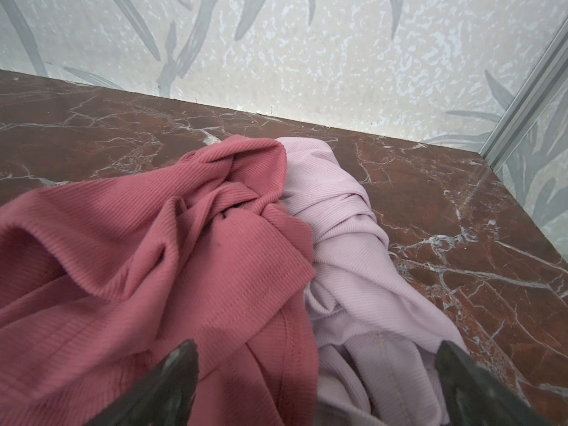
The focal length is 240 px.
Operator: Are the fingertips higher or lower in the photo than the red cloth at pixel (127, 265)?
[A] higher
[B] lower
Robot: [B] lower
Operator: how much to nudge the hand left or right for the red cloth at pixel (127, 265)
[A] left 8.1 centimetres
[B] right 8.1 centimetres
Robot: [A] left 8.1 centimetres
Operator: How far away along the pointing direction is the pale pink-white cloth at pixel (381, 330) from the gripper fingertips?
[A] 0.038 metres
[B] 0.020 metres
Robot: [A] 0.038 metres
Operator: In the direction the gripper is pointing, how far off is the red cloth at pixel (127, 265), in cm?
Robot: 2.5 centimetres.
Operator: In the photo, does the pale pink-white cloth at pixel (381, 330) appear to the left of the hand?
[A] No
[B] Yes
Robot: [A] No
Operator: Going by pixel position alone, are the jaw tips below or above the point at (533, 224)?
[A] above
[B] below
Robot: [B] below
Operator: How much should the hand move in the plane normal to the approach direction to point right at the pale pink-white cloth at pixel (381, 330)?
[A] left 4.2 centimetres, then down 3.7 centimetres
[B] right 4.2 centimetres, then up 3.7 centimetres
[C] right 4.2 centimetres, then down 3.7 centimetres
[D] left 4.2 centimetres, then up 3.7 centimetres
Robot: [C] right 4.2 centimetres, then down 3.7 centimetres
